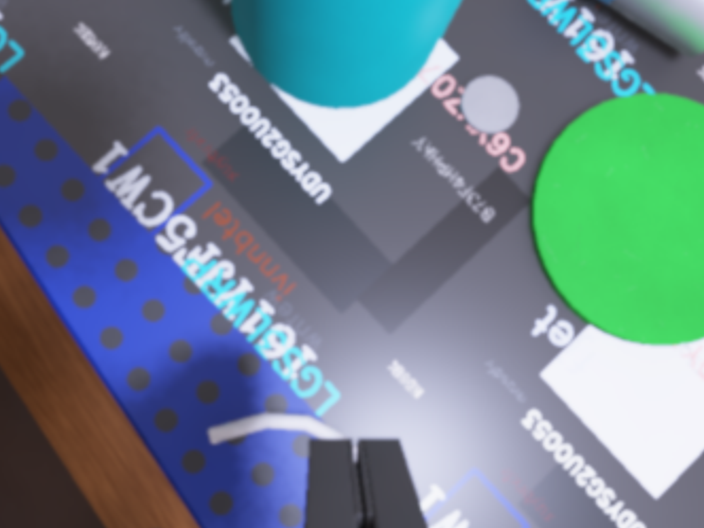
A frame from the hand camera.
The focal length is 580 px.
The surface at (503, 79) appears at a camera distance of 0.219 m.
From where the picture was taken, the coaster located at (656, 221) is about 0.214 m away.
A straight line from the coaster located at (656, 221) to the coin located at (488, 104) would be 0.071 m long.
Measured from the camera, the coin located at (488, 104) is 0.215 m away.
